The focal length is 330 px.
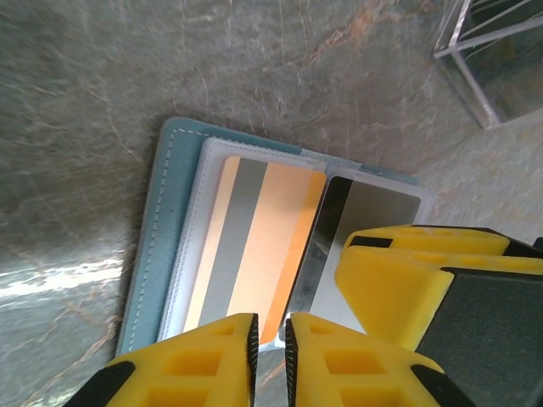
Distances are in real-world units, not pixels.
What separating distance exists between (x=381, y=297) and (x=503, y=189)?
0.281 m

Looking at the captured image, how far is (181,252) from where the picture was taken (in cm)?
11.4

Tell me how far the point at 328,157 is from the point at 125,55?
93mm

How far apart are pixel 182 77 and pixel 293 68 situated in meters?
0.045

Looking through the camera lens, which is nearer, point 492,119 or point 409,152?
point 409,152

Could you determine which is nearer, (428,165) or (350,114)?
(350,114)

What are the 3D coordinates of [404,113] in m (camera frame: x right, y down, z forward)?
(0.073, -0.049, 0.177)

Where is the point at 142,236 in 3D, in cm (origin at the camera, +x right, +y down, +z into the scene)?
(-4.0, 1.0, 10.8)

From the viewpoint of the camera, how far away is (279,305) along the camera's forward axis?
0.154m

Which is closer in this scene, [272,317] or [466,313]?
[466,313]

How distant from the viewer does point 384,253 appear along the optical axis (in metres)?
0.113

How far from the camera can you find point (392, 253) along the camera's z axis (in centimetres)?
11.3

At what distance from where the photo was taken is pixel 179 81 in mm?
102

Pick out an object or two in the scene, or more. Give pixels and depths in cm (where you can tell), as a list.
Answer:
- tan card (279,237): 13.9 cm
- clear plastic box (492,59)
- dark card (338,213): 15.4 cm

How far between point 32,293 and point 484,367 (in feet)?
0.434

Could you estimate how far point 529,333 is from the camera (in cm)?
8.9

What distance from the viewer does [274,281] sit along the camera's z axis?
0.481 ft

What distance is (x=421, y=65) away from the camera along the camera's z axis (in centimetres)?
17.2
